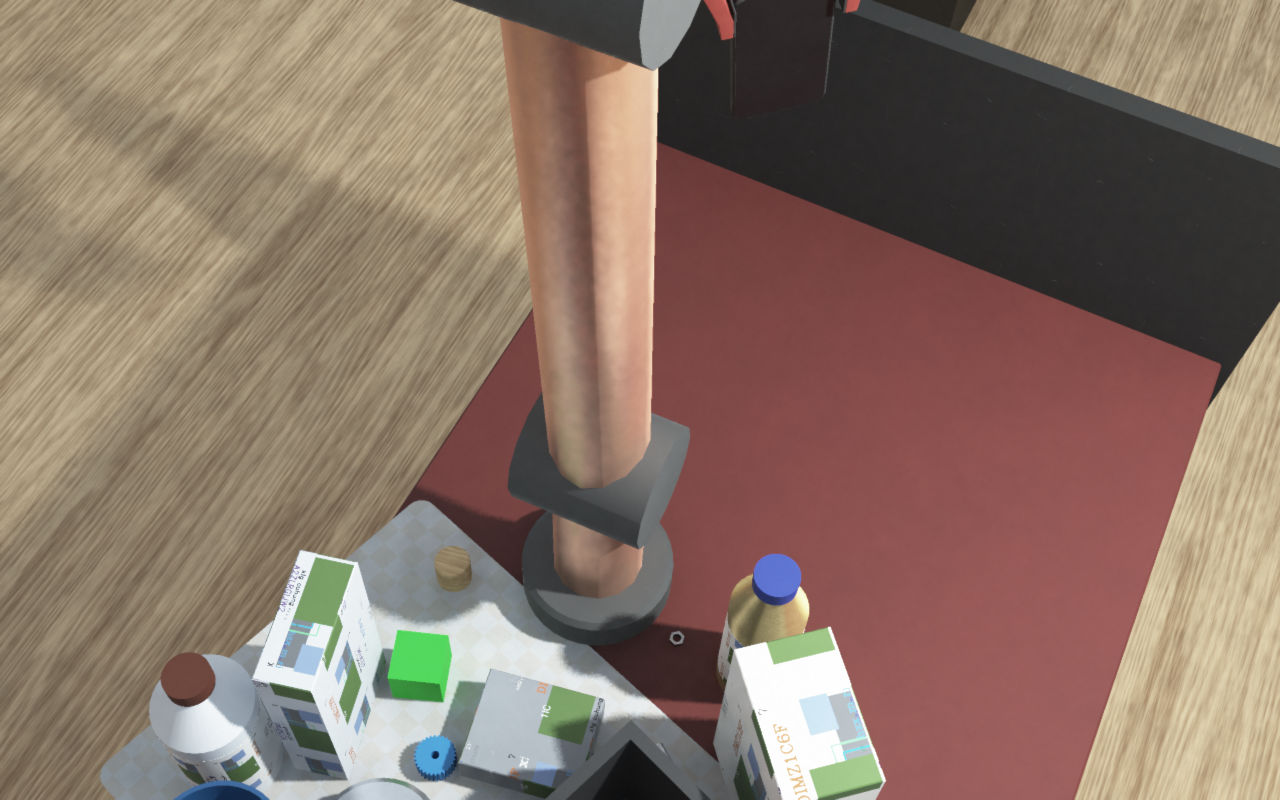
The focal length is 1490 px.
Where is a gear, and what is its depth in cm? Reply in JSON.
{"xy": [438, 764], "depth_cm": 101.4}
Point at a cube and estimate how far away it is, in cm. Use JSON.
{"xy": [420, 666], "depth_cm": 102.8}
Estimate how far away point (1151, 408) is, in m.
1.206
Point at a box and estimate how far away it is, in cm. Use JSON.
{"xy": [529, 734], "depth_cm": 101.2}
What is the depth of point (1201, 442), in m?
2.175
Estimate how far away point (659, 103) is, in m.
1.299
